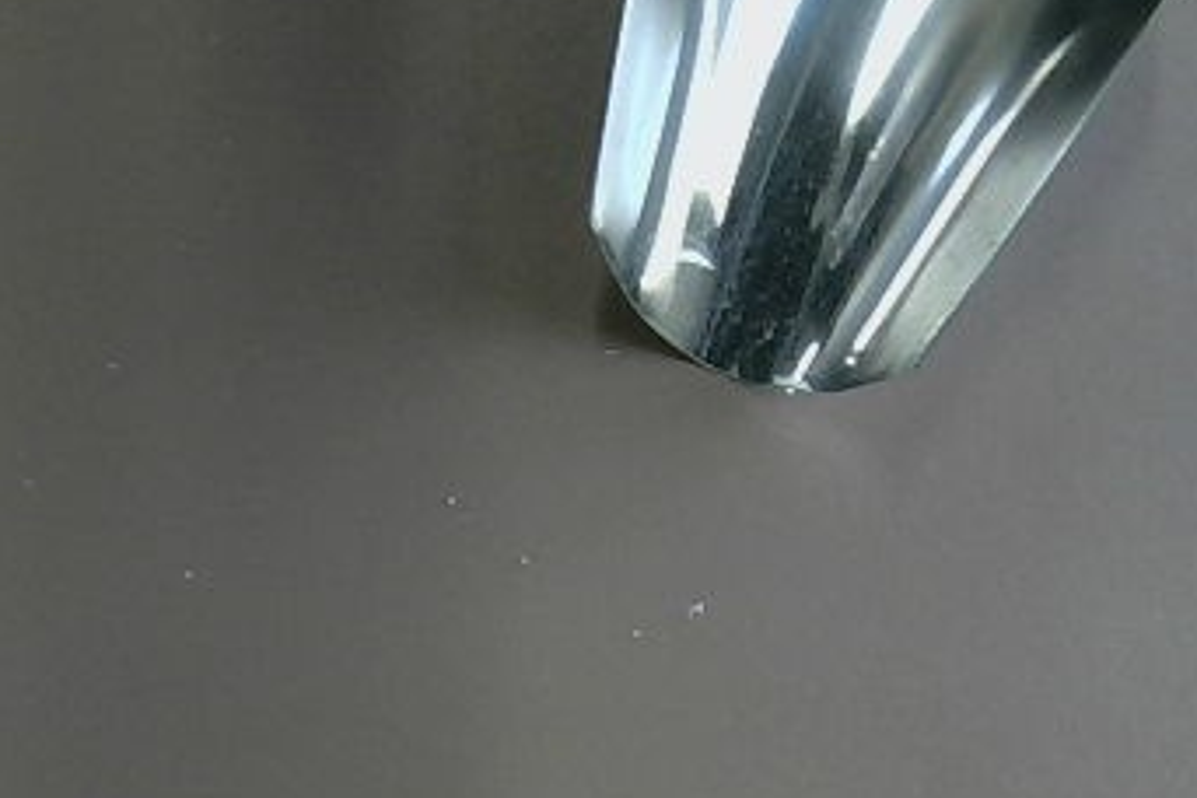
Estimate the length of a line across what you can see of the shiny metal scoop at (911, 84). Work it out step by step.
True size ≈ 8.9 cm
Edges: (616, 35), (1089, 114)
Size in pixels = √((1089 - 616)² + (114 - 35)²) = 480 px
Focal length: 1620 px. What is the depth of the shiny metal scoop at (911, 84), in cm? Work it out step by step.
Distance = focal length · true size / size in pixels = 1620 · 8.9 / 480 = 30.0 cm
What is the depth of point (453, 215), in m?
0.32
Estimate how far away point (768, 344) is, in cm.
31.7
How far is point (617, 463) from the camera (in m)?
0.33
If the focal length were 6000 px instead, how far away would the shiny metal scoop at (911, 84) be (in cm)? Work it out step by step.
Distance = focal length · true size / size in pixels = 6000 · 8.9 / 480 = 111.2 cm
